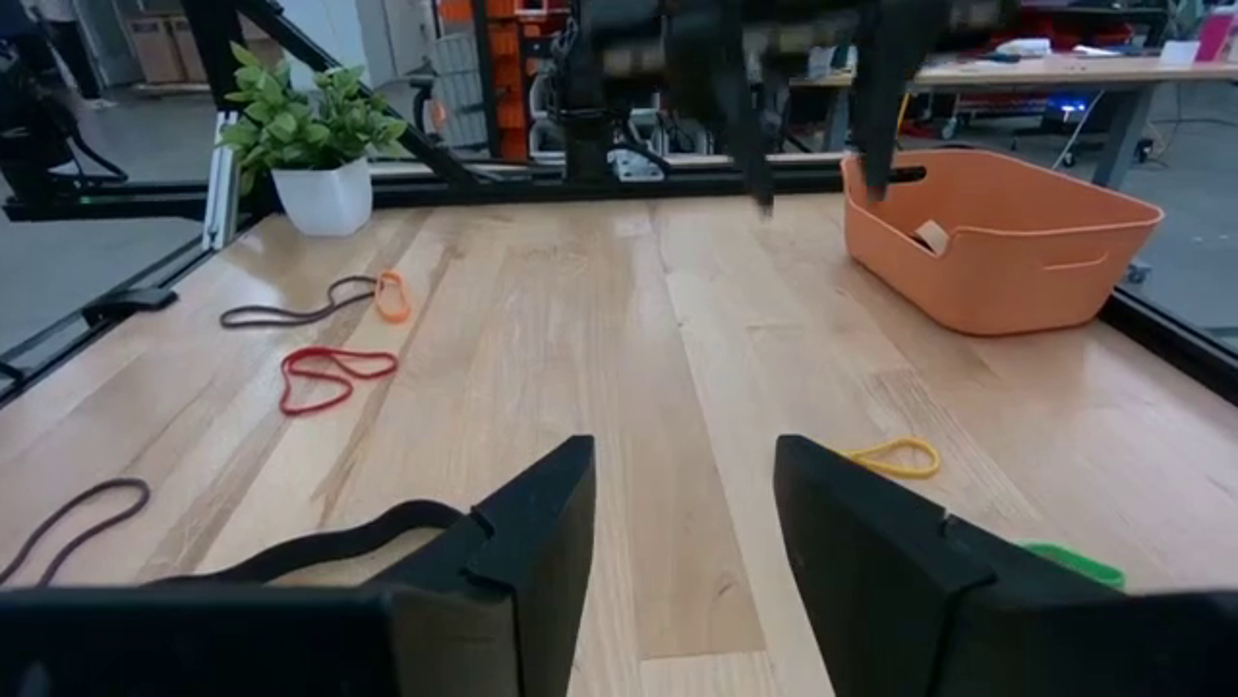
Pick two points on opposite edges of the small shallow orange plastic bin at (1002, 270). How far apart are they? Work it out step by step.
Physical span ≈ 19.7 cm
Edge pixels: (848, 200), (1113, 286)
Apparent span = √((1113 - 848)² + (286 - 200)²) = 279 px
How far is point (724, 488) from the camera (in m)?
0.301
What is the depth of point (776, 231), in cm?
60.6
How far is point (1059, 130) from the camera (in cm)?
371.0
